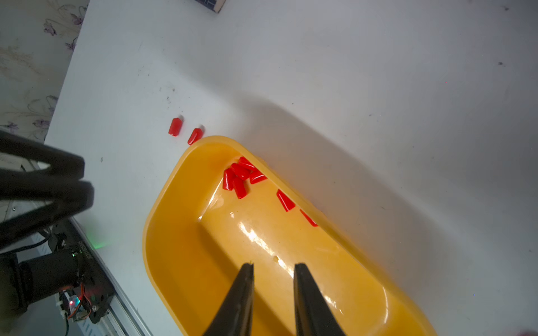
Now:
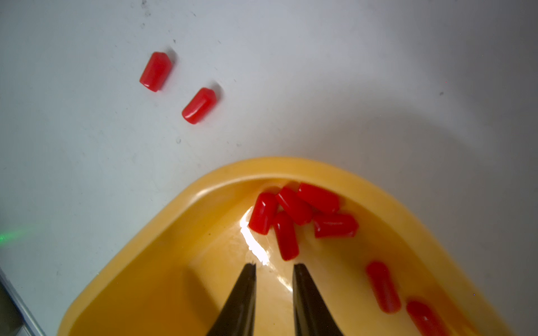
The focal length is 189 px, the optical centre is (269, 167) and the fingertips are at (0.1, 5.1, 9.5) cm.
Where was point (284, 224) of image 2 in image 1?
[237, 182]
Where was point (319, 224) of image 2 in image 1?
[252, 178]
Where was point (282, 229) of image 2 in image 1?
[237, 185]
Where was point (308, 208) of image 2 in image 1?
[247, 171]
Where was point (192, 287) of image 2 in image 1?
[202, 234]
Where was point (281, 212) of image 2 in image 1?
[235, 176]
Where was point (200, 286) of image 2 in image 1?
[206, 232]
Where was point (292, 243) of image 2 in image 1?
[243, 189]
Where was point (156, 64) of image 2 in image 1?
[175, 124]
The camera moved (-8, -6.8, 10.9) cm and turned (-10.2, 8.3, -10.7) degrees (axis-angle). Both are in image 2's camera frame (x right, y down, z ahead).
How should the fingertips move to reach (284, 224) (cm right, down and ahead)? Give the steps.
In image 1: (237, 182)
Lens distortion: small
Corrected for the turn = (237, 182) rotated by (10.2, -8.3, 10.7) degrees = (209, 139)
Parallax in y = 139 − 224 = -85 px
Pixels from centre = 139 − 167 = -28 px
Depth = (focal length × move down − pixels from centre × move ahead) / parallax = (189 × (-6.8) − (-28) × 10.9) / (-85) = (-1285.2 − (-305.2)) / (-85) = -980 / (-85) = 11.5 cm
Right of the camera ≈ 0.9 cm
Down from the camera ≈ 3.3 cm
Offset = (right, down, depth) − fingertips = (0.9, 3.3, 11.5) − (0.1, 5.1, 9.5) = (0.8, -1.8, 2.0) cm
Between the fingers? no
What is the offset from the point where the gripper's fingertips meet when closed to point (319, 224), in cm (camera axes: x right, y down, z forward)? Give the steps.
In image 1: (252, 178)
Lens distortion: small
Corrected for the turn = (252, 178) rotated by (10.2, -8.3, 10.7) degrees = (225, 138)
Parallax in x = 225 − 319 = -94 px
Pixels from centre = 225 − 269 = -44 px
Depth = (focal length × move right − pixels from centre × move ahead) / parallax = (189 × (-8) − (-44) × 10.9) / (-94) = (-1512 − (-479.6)) / (-94) = -1032.4 / (-94) = 11.0 cm
Right of the camera ≈ 2.9 cm
Down from the camera ≈ 3.1 cm
Offset = (right, down, depth) − fingertips = (2.9, 3.1, 11.0) − (0.1, 5.1, 9.5) = (2.8, -2.0, 1.5) cm
Between the fingers? no
